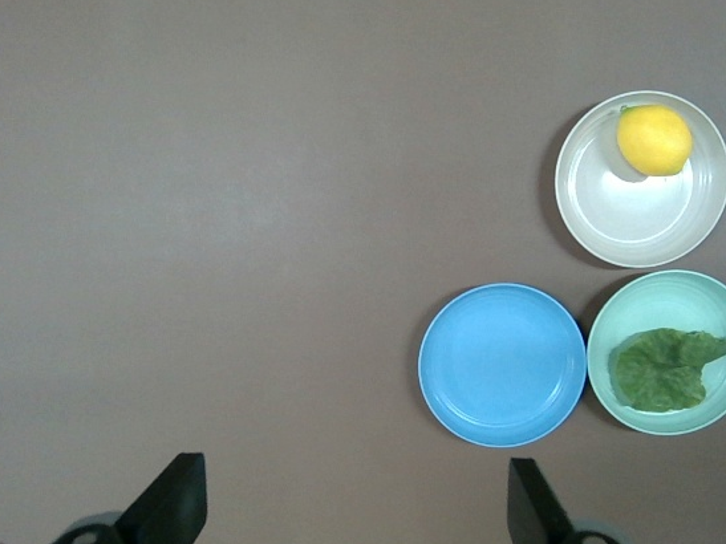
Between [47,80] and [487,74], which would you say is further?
[47,80]

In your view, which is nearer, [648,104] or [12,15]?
[648,104]

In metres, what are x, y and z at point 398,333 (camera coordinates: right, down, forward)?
(0.044, 0.075, 0.625)

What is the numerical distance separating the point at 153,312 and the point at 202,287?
2.78 inches

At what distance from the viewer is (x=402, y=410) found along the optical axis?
24.84 inches

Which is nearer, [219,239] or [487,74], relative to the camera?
[487,74]

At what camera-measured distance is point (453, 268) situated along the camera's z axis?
0.615m

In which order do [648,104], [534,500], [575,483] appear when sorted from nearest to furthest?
[534,500], [648,104], [575,483]

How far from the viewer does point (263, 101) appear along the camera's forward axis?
0.619m

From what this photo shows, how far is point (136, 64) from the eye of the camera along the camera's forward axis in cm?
62.9

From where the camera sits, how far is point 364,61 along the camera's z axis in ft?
1.991

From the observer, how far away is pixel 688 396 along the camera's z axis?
587mm

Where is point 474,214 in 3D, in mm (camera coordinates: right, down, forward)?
(133, -68, 608)

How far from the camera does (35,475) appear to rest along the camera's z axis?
67.6 centimetres

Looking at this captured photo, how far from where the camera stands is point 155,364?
65.3 centimetres

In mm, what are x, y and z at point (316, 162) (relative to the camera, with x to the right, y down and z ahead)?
(-54, -130, 620)

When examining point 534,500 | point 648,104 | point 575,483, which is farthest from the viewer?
point 575,483

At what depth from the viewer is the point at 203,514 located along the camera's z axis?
14.9 cm

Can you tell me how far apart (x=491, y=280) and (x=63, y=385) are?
55.4 cm

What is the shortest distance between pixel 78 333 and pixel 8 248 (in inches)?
5.30

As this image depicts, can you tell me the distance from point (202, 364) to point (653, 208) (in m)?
0.575

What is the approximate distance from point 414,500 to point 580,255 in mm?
367

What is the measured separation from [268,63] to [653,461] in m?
0.671
